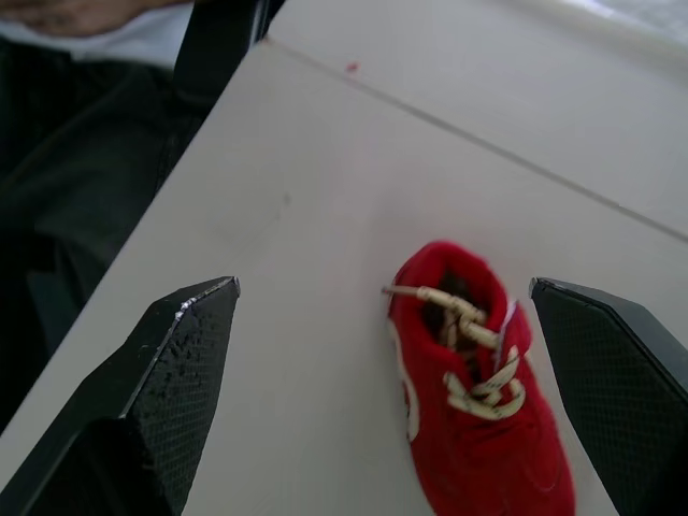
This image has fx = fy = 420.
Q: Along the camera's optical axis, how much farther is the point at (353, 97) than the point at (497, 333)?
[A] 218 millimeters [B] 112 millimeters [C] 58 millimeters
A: [B] 112 millimeters
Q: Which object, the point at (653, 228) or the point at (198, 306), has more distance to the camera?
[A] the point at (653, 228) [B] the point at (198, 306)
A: [A] the point at (653, 228)
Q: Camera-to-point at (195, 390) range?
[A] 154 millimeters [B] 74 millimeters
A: [B] 74 millimeters
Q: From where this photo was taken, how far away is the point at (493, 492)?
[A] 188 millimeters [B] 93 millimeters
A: [A] 188 millimeters
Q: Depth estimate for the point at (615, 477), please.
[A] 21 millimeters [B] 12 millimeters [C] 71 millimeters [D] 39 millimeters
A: [C] 71 millimeters
